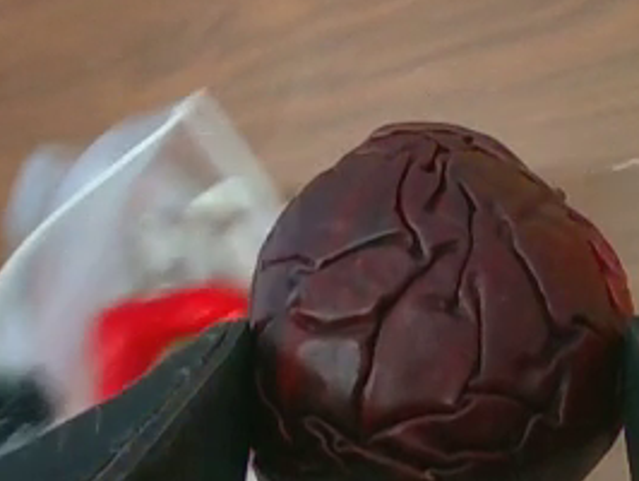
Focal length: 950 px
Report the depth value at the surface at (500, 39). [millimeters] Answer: roughly 396mm
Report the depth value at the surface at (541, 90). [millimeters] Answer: roughly 386mm
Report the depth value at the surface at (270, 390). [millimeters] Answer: roughly 134mm
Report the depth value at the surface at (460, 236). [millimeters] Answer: roughly 133mm
